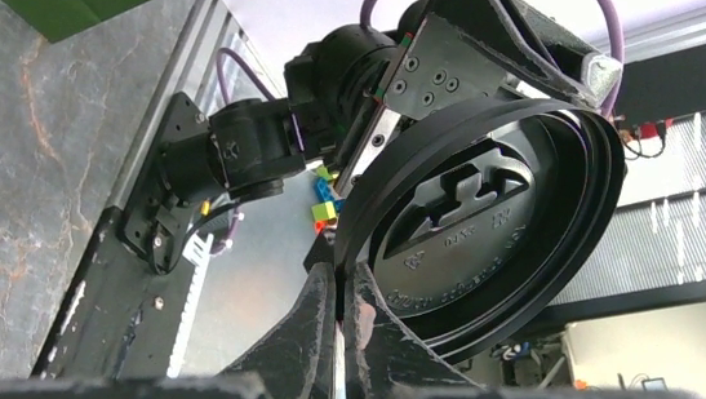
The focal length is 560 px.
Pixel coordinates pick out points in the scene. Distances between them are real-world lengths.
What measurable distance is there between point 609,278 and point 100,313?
14.689ft

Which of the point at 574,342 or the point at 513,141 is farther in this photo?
the point at 574,342

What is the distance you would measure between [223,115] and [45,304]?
0.667ft

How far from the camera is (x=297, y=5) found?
755 millimetres

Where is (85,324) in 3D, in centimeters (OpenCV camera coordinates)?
(-20.6, 9.6, 42.5)

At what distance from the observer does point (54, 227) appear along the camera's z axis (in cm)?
42.1

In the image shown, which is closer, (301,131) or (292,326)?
(292,326)

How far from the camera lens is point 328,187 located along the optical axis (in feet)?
2.930

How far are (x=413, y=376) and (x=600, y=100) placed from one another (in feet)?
0.716

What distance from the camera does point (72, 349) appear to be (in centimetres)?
41.0

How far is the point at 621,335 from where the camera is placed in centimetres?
422.4

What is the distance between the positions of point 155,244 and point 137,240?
1.8cm

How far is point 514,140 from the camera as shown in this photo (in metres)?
0.155

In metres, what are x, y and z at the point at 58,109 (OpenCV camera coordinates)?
(-0.241, -0.074, 0.451)

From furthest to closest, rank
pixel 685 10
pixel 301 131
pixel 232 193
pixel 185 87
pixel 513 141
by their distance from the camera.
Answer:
pixel 685 10 → pixel 185 87 → pixel 232 193 → pixel 301 131 → pixel 513 141

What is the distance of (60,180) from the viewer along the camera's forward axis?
435 mm

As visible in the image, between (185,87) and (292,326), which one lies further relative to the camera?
(185,87)

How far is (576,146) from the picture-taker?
159 mm

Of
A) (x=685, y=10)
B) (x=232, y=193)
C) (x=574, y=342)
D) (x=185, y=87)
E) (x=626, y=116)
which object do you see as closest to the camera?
(x=232, y=193)

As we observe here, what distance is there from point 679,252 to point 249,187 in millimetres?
4475

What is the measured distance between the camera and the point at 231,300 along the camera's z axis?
607mm

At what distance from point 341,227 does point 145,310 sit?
0.398 meters

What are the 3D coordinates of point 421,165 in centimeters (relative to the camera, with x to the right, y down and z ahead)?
(1.6, -0.8, 13.0)
